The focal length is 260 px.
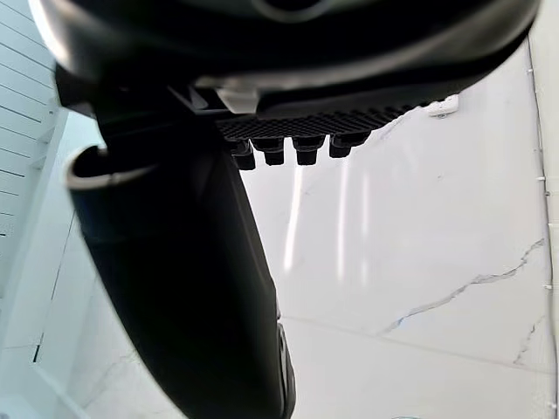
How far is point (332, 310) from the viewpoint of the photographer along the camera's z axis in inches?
29.01

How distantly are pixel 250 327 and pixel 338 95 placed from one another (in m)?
0.062

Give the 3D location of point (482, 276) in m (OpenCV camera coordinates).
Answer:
(0.433, 0.140, 0.577)

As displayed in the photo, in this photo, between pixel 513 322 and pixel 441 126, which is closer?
pixel 513 322

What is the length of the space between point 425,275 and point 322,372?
0.375 meters

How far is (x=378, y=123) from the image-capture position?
7.8cm

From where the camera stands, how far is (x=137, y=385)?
105.9 centimetres

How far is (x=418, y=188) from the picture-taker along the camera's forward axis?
69.4 centimetres

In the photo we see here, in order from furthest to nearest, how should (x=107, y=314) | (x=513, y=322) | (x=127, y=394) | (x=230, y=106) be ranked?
1. (x=107, y=314)
2. (x=127, y=394)
3. (x=513, y=322)
4. (x=230, y=106)

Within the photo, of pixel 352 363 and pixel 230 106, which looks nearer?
pixel 230 106

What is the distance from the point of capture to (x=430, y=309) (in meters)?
0.614

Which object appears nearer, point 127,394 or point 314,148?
point 314,148

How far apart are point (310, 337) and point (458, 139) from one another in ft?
2.178

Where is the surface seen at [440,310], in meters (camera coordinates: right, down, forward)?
(0.355, 0.224, 0.603)

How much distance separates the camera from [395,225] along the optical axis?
70.3cm

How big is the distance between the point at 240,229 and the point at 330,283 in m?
0.739

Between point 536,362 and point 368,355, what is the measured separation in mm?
332

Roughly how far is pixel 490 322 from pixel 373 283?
0.823 feet

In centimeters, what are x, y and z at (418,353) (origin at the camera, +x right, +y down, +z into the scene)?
(30.6, 32.6, 60.5)

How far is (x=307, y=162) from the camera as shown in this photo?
0.155m

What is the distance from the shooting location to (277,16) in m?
0.044

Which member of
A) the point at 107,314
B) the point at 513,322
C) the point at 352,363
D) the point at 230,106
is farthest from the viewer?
the point at 107,314

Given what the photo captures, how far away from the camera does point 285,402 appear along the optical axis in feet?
0.276
